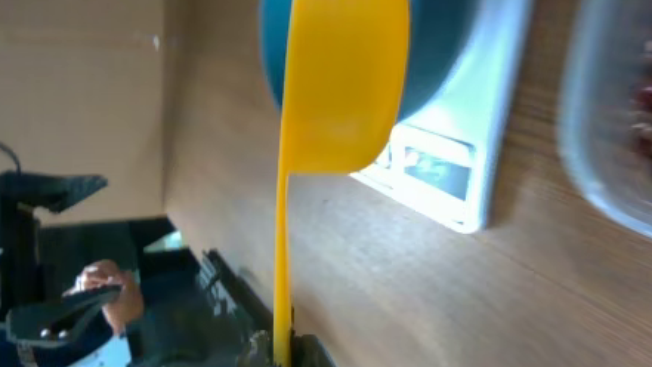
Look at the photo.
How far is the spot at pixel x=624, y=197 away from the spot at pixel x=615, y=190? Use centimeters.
Around 0.4 centimeters
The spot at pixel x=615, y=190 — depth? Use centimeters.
Around 18.9 centimeters
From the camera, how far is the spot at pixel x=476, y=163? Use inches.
Around 12.0 inches
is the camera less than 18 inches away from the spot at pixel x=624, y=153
Yes
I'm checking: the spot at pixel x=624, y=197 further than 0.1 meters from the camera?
Yes
